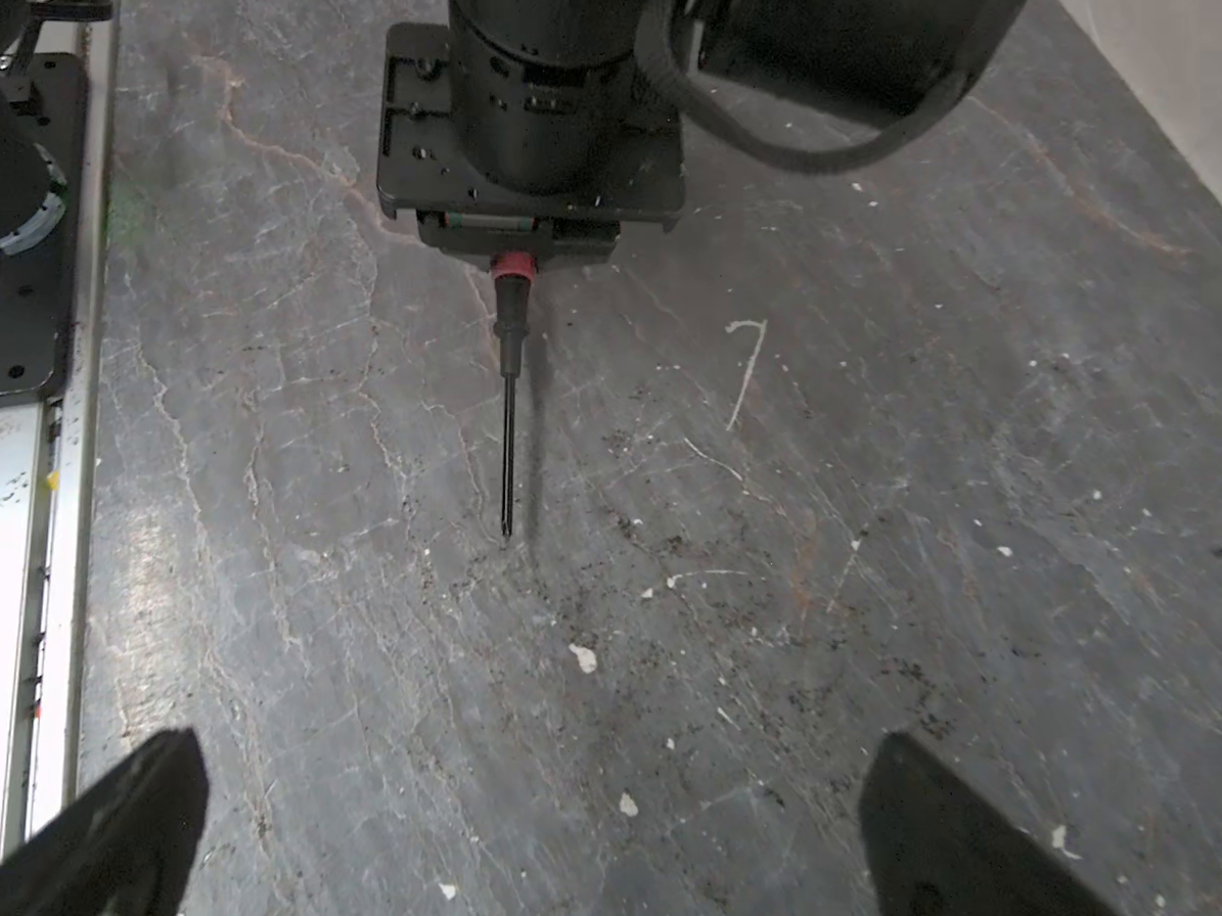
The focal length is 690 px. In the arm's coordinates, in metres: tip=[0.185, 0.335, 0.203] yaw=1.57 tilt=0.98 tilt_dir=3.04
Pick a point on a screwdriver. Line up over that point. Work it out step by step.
Screwdriver: pixel (509, 393)
Going straight down, the gripper lands at: (451, 772)
Gap right in the image: about 0.016 m
Gap up in the image: about 0.138 m
Image right, in the arm's axes = (cos(yaw), sin(yaw)) = (cos(1.57), sin(1.57)) = (0.001, 1.000)
Image up, in the arm's axes = (-sin(yaw), cos(yaw)) = (-1.000, 0.001)
Move = gap right * image right + gap up * image up = 0.016 * (0.001, 1.000) + 0.138 * (-1.000, 0.001) = (-0.138, 0.016) m
New position = tip + move = (0.185, 0.335) + (-0.138, 0.016) = (0.047, 0.351) m
Distance to move = sqrt((-0.138)^2 + 0.016^2) = 0.139 m
Lined up before moving (within 0.02 m)? 0.139 >= 0.02, so no
